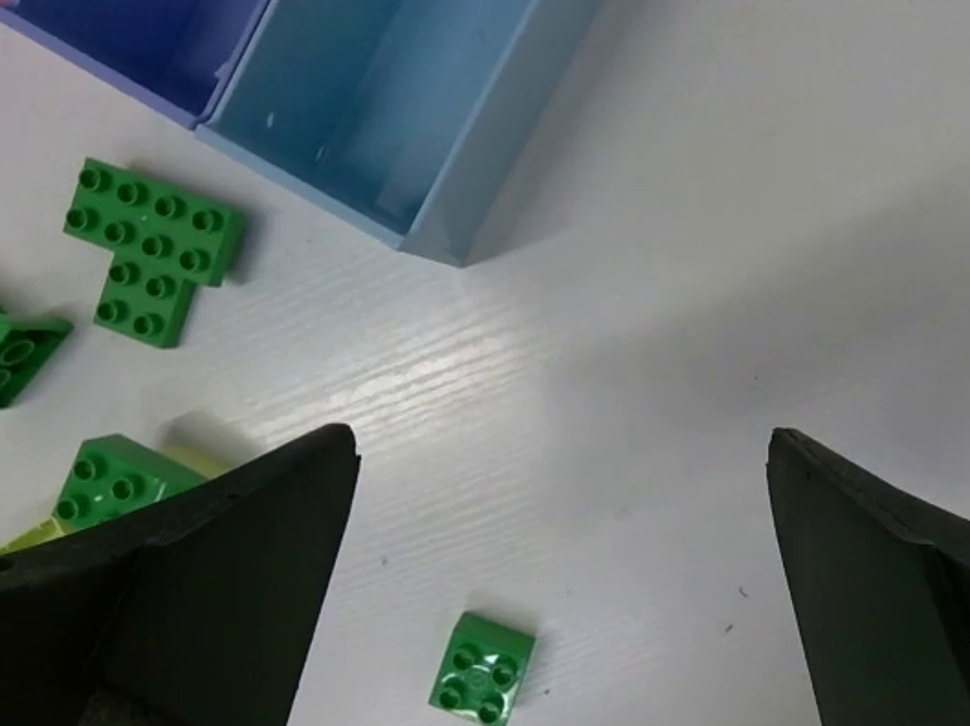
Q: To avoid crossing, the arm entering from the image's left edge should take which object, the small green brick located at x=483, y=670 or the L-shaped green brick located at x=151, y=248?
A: the L-shaped green brick
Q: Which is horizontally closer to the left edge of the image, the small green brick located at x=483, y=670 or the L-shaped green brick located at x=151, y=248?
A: the L-shaped green brick
